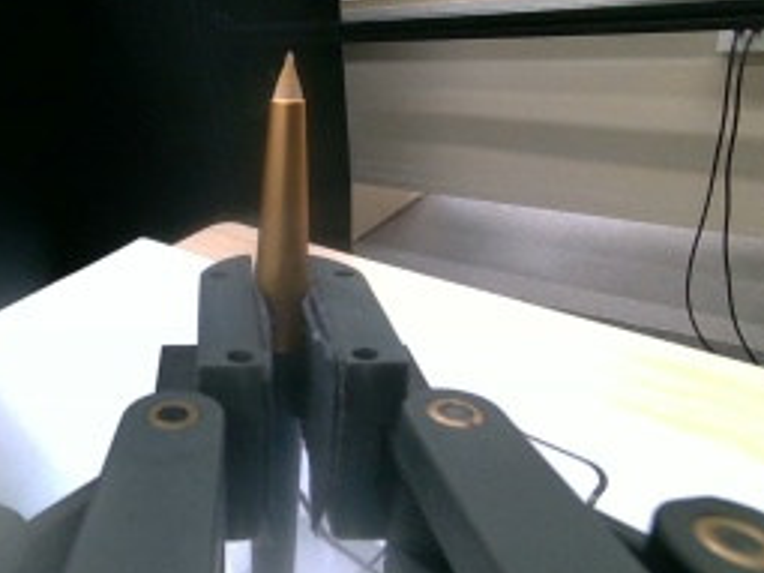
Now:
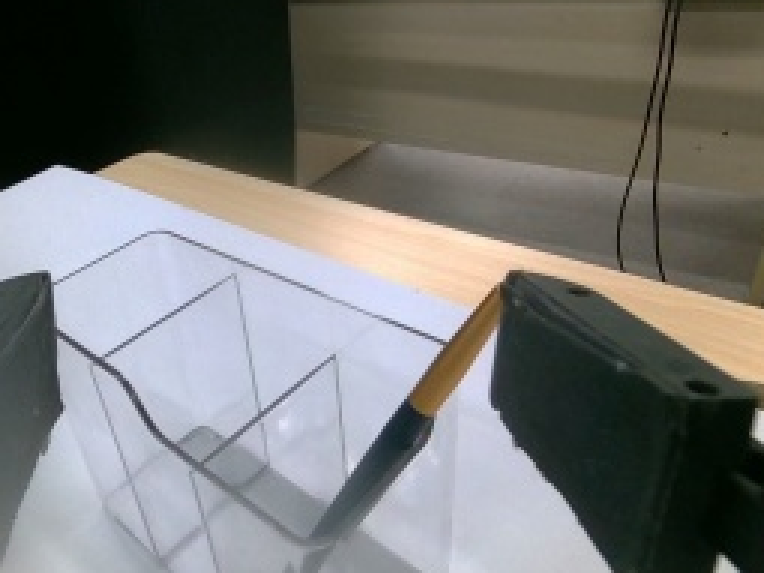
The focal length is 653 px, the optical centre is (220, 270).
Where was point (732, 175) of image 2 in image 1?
out of view
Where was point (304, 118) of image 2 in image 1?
[357, 174]
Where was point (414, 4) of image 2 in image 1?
[468, 61]
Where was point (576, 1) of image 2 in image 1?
[634, 57]
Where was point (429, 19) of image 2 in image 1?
[483, 76]
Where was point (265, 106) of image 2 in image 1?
[322, 163]
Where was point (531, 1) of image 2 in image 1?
[587, 57]
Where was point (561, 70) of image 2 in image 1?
[620, 124]
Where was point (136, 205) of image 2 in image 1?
hidden
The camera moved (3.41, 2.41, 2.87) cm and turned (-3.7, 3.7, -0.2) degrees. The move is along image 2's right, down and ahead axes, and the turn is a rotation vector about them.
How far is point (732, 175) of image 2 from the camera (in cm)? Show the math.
Match in image 1: out of view, so can't triangulate
Estimated depth ≈ 116.1 cm
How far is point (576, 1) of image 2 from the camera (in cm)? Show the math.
Match in image 1: (634, 57)
Lens distortion: small
Without the rotation = (634, 57) rotated by (3.7, -3.7, 0.2) degrees = (586, 20)
Disparity in y = 20 - 1 = 19 px
Pixels from centre = 20 - 270 = -250 px
Depth = (focal length * move down - pixels from centre * move ahead) / disparity = (653 * 2.41 - (-250) * 2.87) / 19 = (1573.73 - (-717.5)) / 19 = 2291.23 / 19 = 120.6 cm
